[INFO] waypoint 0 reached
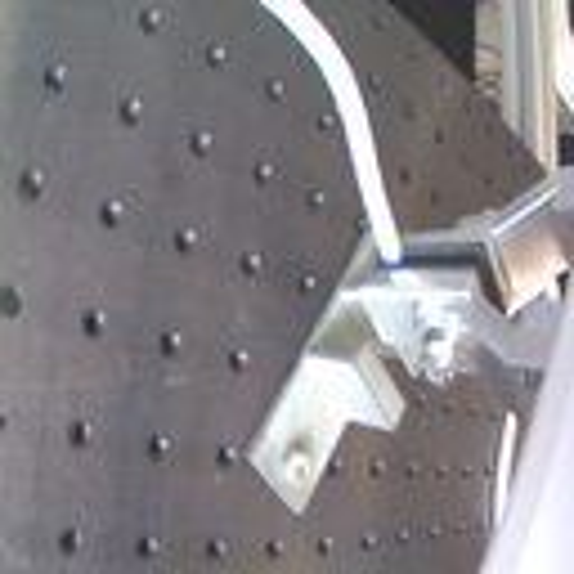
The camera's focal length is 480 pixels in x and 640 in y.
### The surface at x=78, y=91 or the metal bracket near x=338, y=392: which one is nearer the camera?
The surface at x=78, y=91.

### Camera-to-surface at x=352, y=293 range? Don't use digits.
One hundred seventy-eight millimetres.

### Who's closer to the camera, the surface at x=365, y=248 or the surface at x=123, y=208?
The surface at x=123, y=208.

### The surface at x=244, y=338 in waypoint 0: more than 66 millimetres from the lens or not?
Yes.

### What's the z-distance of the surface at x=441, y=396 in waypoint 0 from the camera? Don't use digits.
Two hundred twenty-two millimetres.

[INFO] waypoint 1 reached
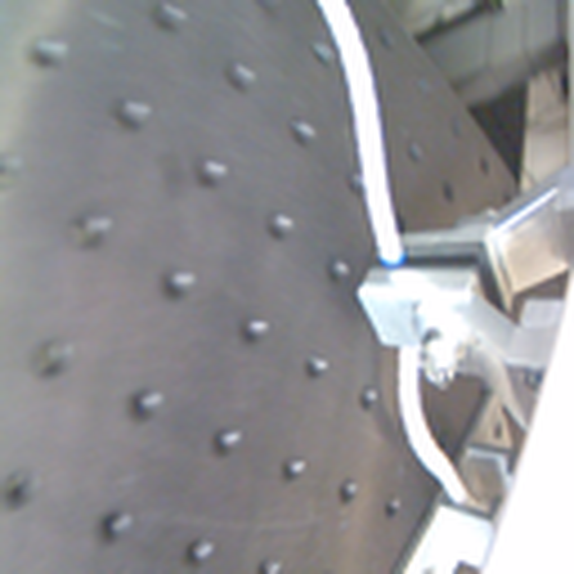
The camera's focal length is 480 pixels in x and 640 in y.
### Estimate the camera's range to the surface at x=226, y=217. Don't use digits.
One hundred twenty-nine millimetres.

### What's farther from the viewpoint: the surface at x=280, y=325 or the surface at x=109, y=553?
The surface at x=280, y=325.

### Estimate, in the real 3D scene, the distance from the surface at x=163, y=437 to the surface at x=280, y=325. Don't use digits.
Forty-two millimetres.

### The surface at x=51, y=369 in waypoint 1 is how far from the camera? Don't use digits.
One hundred one millimetres.

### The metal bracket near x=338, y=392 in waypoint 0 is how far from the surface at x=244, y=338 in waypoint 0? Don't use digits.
Thirty-eight millimetres.

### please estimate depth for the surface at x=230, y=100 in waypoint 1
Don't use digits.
One hundred thirty millimetres.

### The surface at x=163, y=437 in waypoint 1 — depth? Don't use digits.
One hundred seventeen millimetres.

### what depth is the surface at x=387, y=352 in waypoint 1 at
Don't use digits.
One hundred sixty-four millimetres.

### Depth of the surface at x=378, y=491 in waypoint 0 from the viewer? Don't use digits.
One hundred ninety-six millimetres.

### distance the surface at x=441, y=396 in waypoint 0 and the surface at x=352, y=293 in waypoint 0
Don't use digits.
Seventy-seven millimetres.

